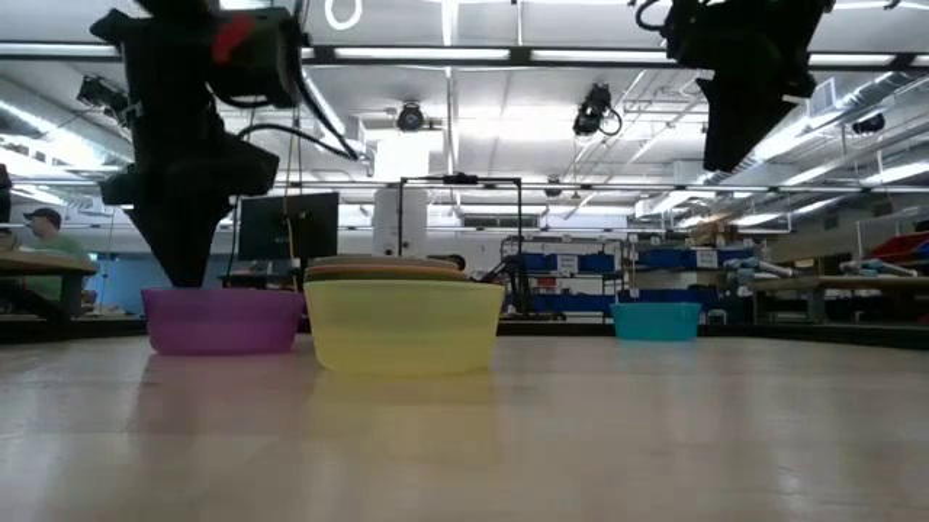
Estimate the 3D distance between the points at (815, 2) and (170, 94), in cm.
49.3
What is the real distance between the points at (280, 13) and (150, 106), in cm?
12.3
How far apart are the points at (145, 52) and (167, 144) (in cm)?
6.8
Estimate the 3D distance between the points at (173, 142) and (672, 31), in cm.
41.7
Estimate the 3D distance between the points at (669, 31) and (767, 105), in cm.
10.2
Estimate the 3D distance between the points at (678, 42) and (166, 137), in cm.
43.3
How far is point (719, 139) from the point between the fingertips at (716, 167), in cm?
3.6
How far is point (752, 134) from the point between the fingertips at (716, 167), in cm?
4.1
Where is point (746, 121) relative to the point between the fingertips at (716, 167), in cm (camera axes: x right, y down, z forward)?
-0.2, -2.7, -5.1
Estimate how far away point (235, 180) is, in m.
0.339
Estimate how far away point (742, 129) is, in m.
0.387
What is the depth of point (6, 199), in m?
0.409
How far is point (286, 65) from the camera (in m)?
0.373
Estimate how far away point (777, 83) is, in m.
0.422
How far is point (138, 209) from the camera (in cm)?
38.8
